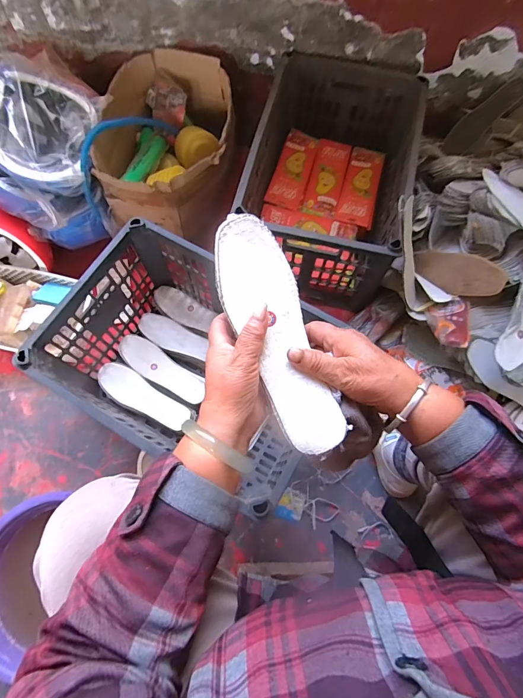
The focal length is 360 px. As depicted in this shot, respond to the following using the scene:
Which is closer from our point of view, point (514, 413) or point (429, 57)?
point (514, 413)

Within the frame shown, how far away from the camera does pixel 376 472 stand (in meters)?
0.800

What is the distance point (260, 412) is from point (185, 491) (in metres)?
0.097

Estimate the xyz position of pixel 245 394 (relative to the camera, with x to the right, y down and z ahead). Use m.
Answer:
(-0.014, 0.040, 0.317)

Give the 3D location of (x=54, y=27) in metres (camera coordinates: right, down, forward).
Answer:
(-0.471, -0.733, 0.813)

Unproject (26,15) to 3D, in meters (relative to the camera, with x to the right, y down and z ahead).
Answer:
(-0.527, -0.749, 0.802)

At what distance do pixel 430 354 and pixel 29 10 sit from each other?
1.164 m

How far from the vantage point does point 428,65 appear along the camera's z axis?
0.863 meters

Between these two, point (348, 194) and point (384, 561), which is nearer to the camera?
point (384, 561)

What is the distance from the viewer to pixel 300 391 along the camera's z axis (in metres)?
0.339

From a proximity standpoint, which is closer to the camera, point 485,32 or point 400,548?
point 400,548

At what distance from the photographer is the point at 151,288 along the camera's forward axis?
0.860 m

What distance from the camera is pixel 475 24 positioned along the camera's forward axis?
0.801 m

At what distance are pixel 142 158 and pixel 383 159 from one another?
2.139ft

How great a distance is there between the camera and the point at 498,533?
0.969 feet

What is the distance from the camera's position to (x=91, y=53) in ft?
2.860

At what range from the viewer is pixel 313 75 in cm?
87.4

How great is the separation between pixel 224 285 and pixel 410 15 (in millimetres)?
871

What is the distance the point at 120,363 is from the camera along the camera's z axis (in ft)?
2.717

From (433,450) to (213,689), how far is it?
23.5 centimetres

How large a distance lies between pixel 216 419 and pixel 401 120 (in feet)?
3.220

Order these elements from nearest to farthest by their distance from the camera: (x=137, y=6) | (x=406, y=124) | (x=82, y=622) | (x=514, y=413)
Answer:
(x=82, y=622) → (x=514, y=413) → (x=137, y=6) → (x=406, y=124)

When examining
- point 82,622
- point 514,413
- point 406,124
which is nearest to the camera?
point 82,622
